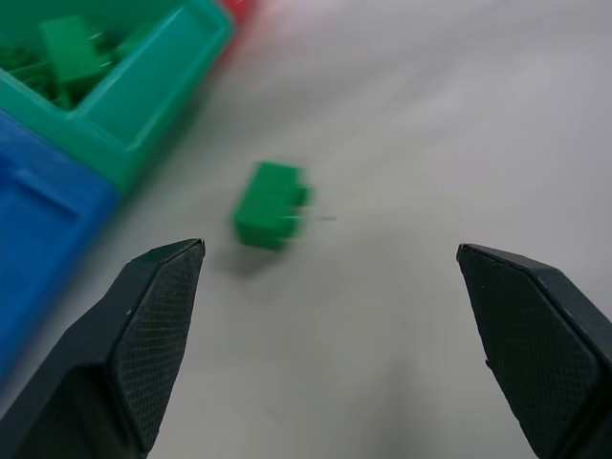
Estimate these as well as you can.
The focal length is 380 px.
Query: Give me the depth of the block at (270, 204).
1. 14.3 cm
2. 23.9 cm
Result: 1
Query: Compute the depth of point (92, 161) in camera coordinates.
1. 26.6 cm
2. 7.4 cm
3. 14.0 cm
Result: 3
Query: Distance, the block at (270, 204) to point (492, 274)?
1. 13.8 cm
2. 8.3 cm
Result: 2
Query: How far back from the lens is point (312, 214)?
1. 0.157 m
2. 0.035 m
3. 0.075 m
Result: 1
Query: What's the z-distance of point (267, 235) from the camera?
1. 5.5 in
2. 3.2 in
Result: 1
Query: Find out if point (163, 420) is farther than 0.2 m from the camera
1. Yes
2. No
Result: 2
